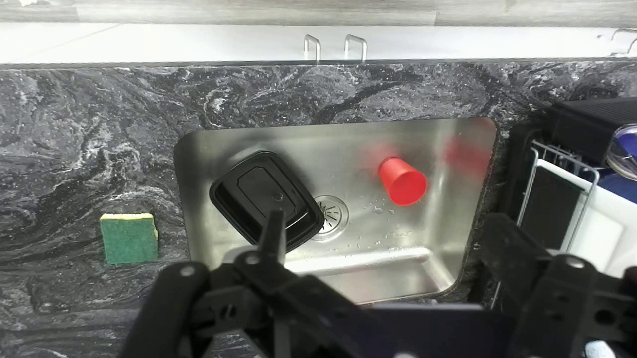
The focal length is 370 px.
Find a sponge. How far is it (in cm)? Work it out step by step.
Pixel: (131, 240)
Endpoints: (102, 239), (157, 237)
Size in pixels = √((157 − 102)² + (239 − 237)²) = 55 px
Physical size ≈ 7.7 cm
Depth = focal length × physical size / size in pixels = 370 × 7.7 / 55 = 51.8 cm
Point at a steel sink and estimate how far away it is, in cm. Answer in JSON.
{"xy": [349, 154], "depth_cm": 72.1}
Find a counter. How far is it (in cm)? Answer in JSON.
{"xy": [99, 138], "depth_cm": 47.9}
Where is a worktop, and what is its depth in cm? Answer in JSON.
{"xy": [55, 138], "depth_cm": 46.9}
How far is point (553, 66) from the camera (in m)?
0.558
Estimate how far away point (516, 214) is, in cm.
64.8
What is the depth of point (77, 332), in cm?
62.5
